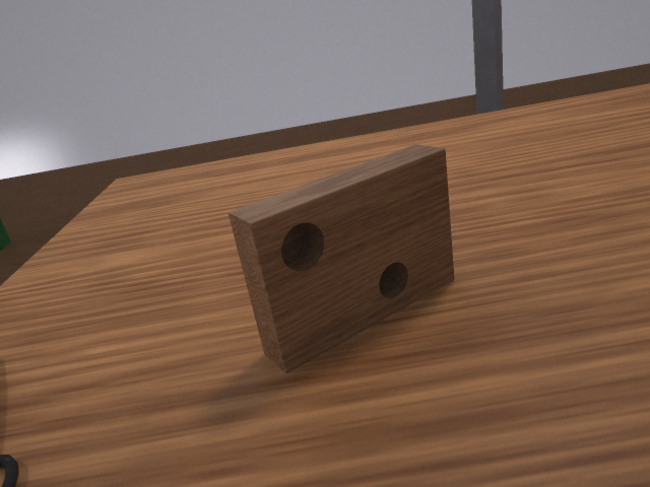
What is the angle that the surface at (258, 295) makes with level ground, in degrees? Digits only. 90
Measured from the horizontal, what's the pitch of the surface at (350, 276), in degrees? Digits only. 90
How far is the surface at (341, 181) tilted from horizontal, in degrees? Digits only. 0
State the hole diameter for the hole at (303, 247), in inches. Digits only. 1
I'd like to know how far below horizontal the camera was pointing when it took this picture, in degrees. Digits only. 24
